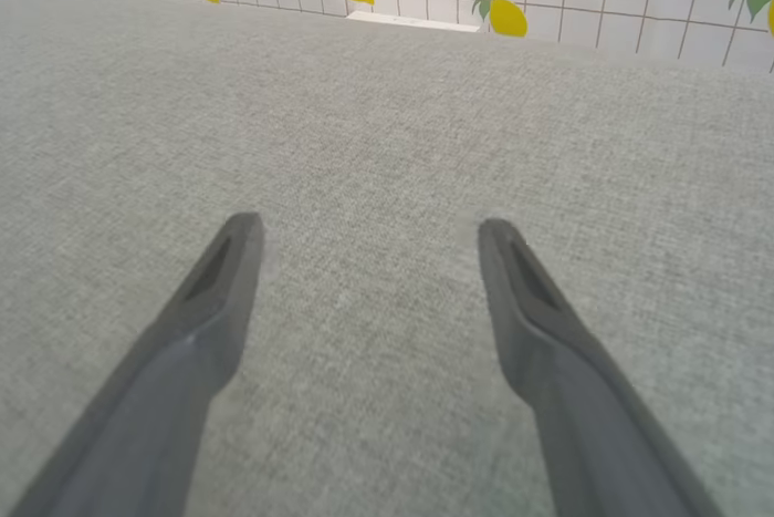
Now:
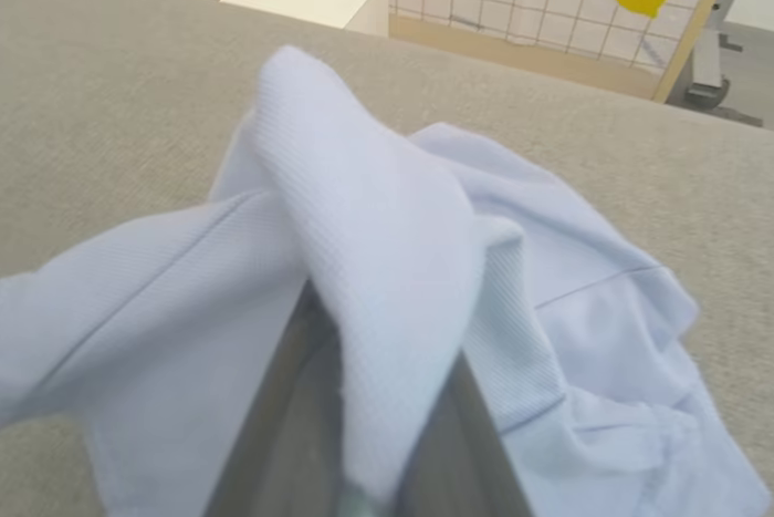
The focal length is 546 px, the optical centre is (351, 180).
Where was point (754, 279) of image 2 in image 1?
out of view
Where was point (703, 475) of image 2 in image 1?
out of view
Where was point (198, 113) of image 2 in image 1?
[187, 110]
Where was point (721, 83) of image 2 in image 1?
out of view
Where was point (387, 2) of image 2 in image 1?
hidden
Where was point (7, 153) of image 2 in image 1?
out of view
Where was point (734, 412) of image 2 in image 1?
out of view
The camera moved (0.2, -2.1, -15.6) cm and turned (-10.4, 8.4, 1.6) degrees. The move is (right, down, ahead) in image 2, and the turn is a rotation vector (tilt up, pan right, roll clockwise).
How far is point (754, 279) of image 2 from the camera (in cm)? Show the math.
Match in image 1: out of view, so can't triangulate
Depth by eye ≈ 26.3 cm
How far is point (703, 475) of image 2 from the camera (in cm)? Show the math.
Match in image 1: out of view, so can't triangulate
Depth by eye ≈ 18.2 cm
